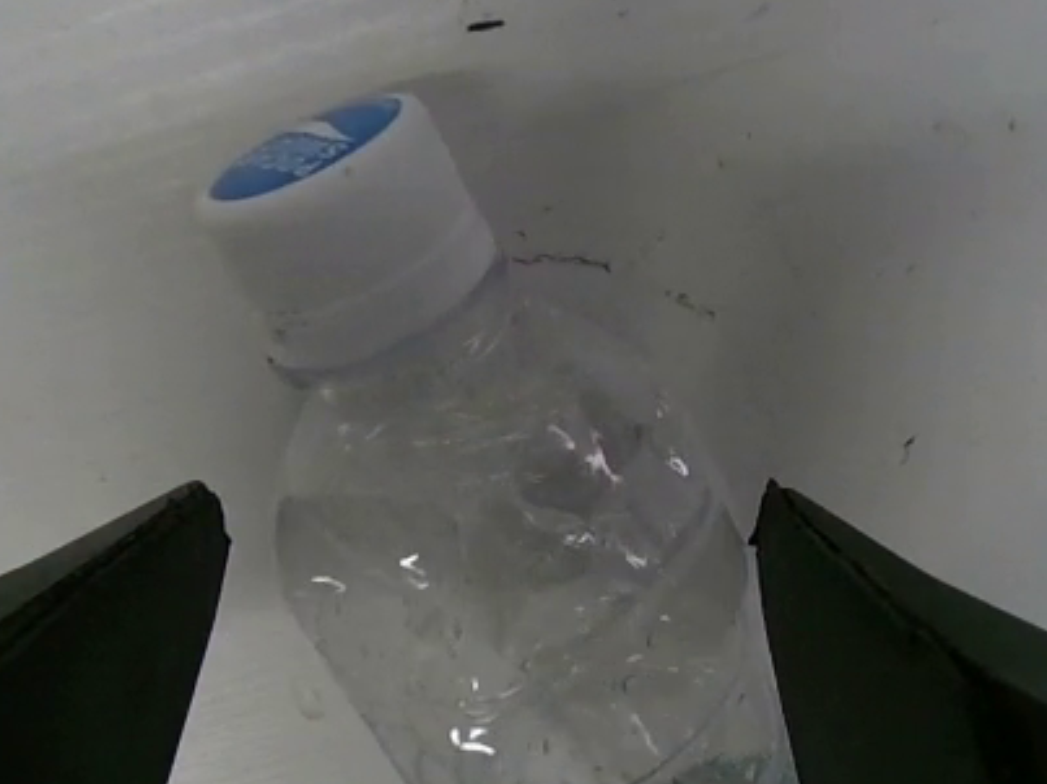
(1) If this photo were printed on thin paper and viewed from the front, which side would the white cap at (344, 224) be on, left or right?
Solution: left
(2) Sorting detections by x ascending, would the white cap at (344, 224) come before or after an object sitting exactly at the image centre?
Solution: before
